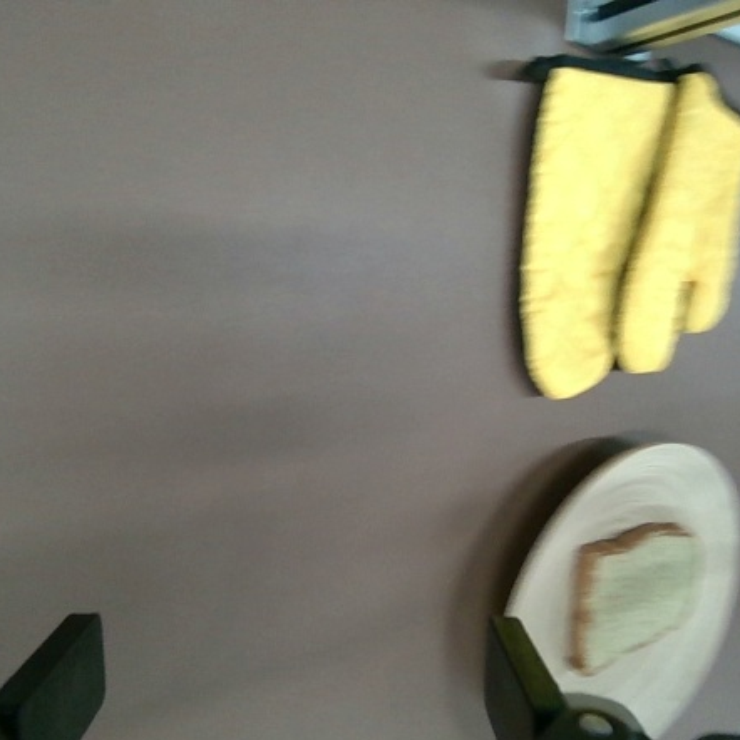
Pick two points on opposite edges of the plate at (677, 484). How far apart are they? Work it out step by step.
Real size ≈ 23.9 cm
Edge pixels: (578, 691), (701, 450)
Size in the image = √((701 - 578)² + (691 - 450)²) = 271 px
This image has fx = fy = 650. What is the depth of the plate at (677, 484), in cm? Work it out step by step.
Distance from the camera = focal length · real size / size in the image = 650 · 23.9 / 271 = 57.3 cm
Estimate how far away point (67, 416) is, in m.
0.32
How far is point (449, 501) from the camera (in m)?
0.47
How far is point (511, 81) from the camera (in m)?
0.42
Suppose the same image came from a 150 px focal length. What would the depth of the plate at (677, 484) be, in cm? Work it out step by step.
Distance from the camera = focal length · real size / size in the image = 150 · 23.9 / 271 = 13.2 cm
